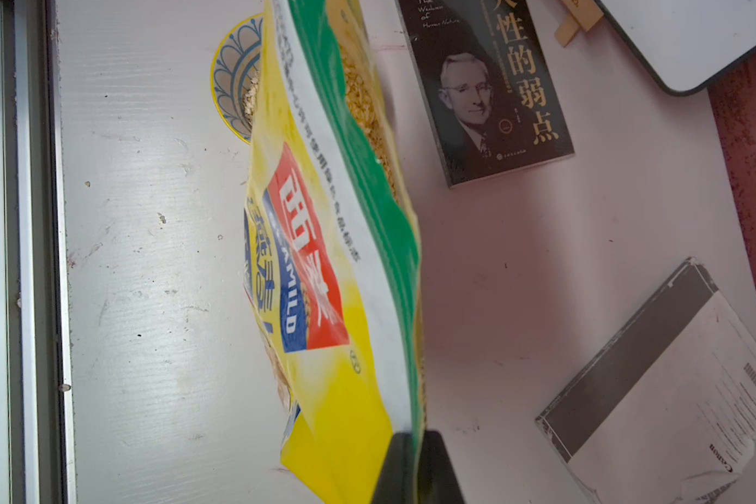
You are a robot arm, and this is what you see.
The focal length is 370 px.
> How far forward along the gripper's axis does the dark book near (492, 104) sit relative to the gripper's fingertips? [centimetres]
34.5
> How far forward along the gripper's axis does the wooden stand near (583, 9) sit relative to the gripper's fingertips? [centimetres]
37.7
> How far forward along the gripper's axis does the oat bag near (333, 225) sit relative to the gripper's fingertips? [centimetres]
2.6
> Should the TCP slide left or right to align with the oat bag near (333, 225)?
left
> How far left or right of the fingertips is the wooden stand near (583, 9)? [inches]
right by 6.8
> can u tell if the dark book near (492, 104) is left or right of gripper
right
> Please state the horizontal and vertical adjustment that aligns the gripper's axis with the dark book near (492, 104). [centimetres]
right by 8.1, up by 3.8
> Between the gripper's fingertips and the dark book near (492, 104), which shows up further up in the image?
the dark book near (492, 104)
